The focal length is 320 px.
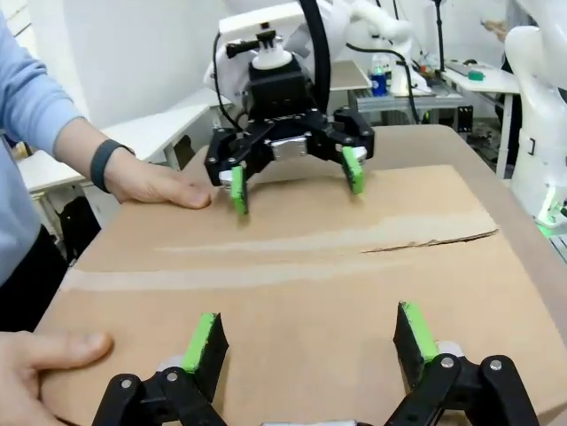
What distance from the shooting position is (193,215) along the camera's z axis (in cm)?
28.6

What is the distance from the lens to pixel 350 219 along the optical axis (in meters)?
0.241

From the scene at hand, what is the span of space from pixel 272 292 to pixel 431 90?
167.4 cm

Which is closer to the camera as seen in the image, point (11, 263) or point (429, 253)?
point (429, 253)

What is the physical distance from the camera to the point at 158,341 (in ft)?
0.558

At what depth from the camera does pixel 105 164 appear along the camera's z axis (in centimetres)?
32.3

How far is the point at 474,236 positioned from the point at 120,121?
1.871 m

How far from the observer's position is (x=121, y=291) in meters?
0.210

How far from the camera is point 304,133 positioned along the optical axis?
0.289 metres

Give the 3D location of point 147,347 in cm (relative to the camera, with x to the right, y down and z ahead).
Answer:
(-8.0, 7.6, 16.7)

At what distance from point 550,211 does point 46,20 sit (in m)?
2.094

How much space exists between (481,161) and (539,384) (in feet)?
1.648

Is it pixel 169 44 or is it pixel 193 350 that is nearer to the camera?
pixel 193 350

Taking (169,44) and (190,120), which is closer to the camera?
(190,120)

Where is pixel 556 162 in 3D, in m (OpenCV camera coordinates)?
(0.537, -0.108, 0.461)

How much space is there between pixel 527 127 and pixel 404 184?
17.64 inches

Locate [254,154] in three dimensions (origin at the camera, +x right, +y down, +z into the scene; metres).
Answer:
(-0.026, -0.057, 0.287)

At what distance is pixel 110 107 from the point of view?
153.0 cm

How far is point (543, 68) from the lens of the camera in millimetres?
403

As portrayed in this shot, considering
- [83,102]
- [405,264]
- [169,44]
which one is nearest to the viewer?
[405,264]

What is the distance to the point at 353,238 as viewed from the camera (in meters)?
0.222

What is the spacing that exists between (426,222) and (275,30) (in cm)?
21.4

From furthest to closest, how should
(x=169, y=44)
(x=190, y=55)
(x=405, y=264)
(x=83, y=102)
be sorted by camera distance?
(x=190, y=55)
(x=169, y=44)
(x=83, y=102)
(x=405, y=264)
